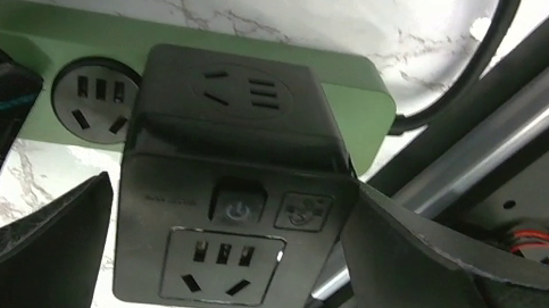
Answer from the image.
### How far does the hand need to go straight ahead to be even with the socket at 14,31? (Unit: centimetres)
Approximately 3.9 centimetres.

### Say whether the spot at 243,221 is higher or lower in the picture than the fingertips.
Lower.

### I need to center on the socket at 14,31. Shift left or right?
Left.

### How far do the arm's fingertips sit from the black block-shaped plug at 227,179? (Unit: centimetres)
Approximately 4.3 centimetres.

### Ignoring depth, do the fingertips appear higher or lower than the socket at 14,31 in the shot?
Lower.

